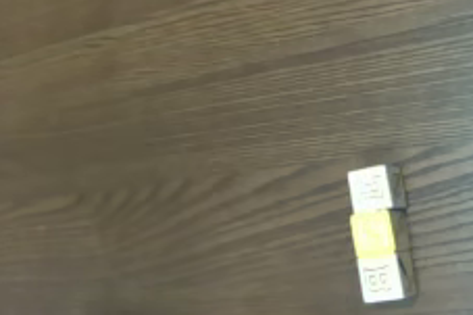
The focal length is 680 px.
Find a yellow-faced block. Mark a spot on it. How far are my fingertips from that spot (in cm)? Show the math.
Where the fingertips would meet: pixel (272, 312), depth ≈ 9.5 cm
Yellow-faced block: pixel (378, 226), depth ≈ 47.2 cm
Ahead = object depth - fingertip depth = 47.2 - 9.5 = 37.7 cm
Right of the fingertips ≈ 7.3 cm
Down from the fingertips ≈ 7.8 cm
Total distance = √(ahead² + right² + down²) = √(37.7² + 7.3² + 7.8²) = 39.2 cm
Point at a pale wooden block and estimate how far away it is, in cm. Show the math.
Position in the image: (374, 182)
Edge pixels: (351, 191), (403, 185)
Apparent span = √((403 - 351)² + (191 - 185)²) = 52 px
Physical span ≈ 3.8 cm
Depth = focal length · physical span / apparent span = 680 · 3.8 / 52 = 49.7 cm
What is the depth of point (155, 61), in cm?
64.9
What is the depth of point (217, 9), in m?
0.620
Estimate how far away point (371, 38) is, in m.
0.535
